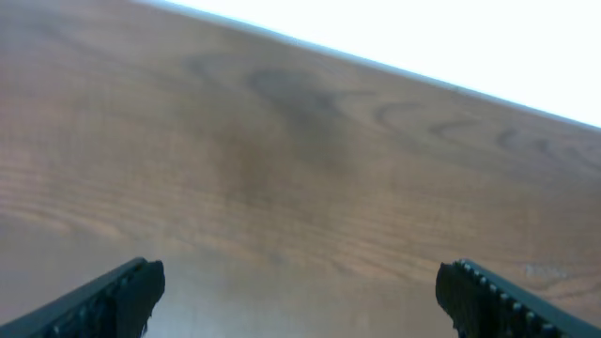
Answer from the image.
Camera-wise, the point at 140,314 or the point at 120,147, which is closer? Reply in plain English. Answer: Looks like the point at 140,314.
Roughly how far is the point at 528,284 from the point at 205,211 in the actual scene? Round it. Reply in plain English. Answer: Around 48 centimetres, point to point.
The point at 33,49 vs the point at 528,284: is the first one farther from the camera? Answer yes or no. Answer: no
